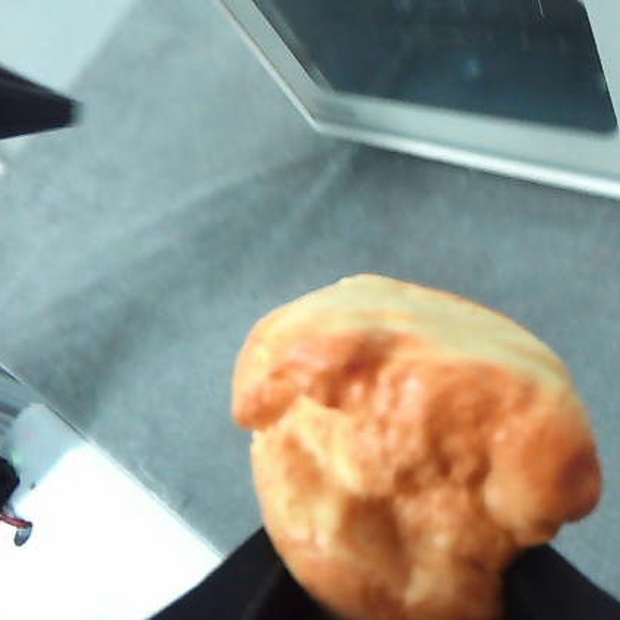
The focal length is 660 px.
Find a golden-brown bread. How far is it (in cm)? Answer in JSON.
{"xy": [410, 452], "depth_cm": 7.9}
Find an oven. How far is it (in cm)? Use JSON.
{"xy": [527, 88], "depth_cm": 33.6}
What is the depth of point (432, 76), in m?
0.39
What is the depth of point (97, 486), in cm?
48.5
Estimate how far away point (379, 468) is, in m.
0.08
